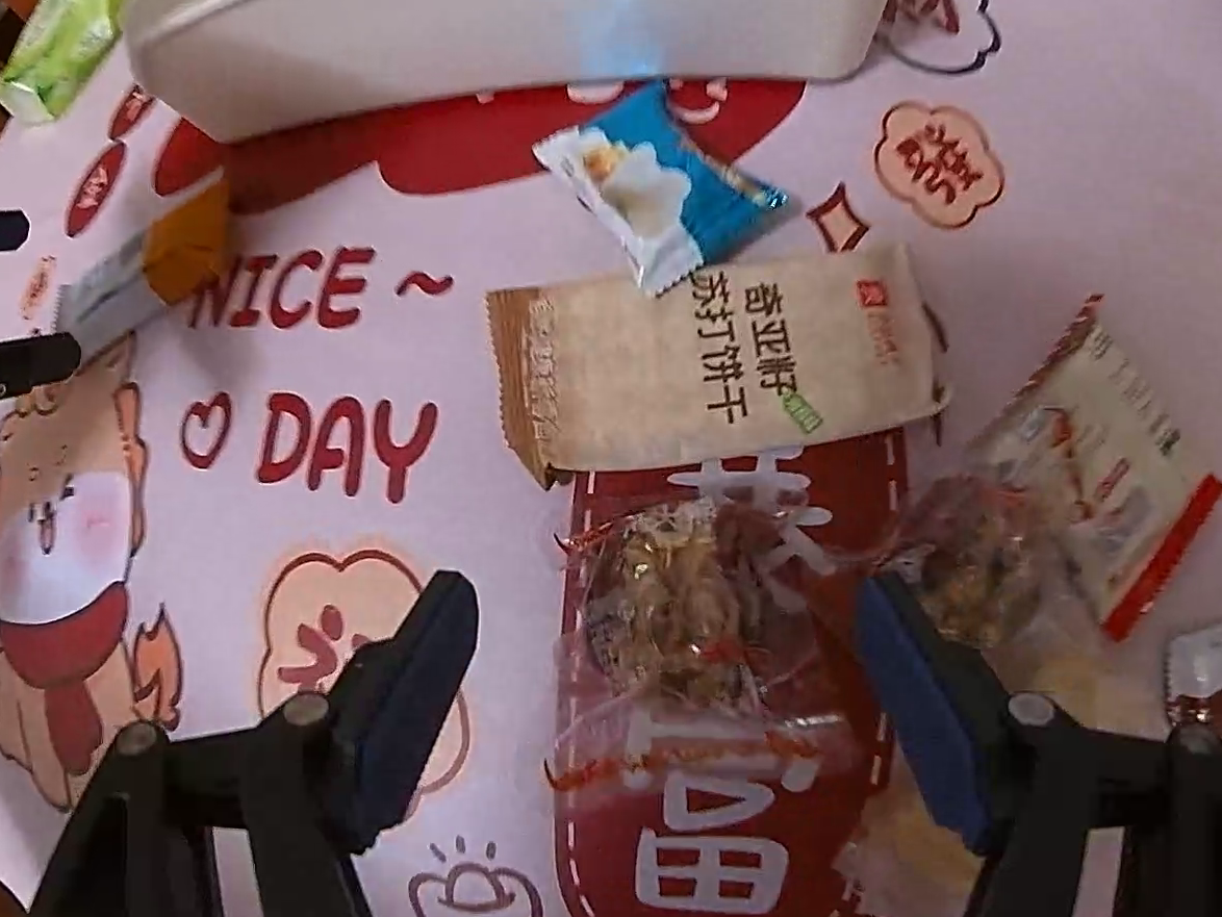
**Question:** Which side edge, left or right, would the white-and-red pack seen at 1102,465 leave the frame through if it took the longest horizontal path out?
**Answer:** Left.

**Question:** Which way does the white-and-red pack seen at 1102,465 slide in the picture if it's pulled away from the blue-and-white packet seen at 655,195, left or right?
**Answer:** Right.

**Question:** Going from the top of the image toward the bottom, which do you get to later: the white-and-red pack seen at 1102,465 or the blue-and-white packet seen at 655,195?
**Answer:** The white-and-red pack.

